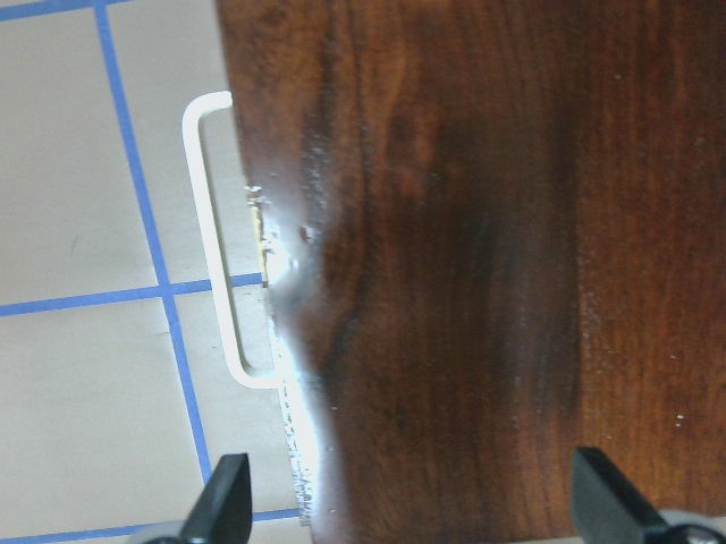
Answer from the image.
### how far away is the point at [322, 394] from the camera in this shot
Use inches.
10.2 inches

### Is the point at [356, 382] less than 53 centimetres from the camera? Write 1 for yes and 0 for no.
1

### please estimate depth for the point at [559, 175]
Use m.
0.234 metres

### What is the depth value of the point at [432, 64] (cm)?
22.3 centimetres

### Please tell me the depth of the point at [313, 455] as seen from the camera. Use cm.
26.6 centimetres

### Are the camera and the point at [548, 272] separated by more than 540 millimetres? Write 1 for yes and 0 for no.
0

